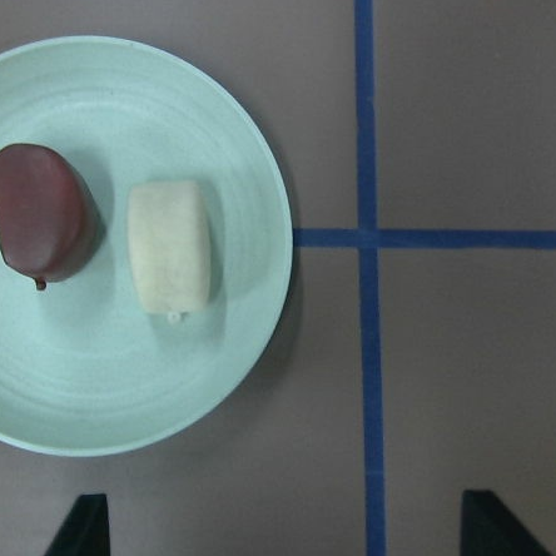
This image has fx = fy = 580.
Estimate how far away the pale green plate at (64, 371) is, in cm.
27.5
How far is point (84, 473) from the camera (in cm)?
29.1
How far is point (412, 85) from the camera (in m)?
0.304
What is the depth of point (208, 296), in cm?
29.2
